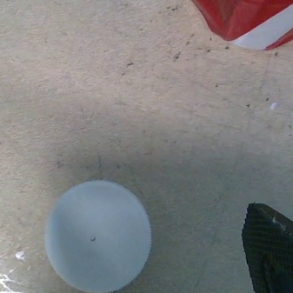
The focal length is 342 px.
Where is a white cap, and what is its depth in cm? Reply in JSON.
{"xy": [97, 236], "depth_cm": 12.6}
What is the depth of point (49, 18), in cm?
15.7
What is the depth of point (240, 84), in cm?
14.6
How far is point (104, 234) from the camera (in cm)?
12.6
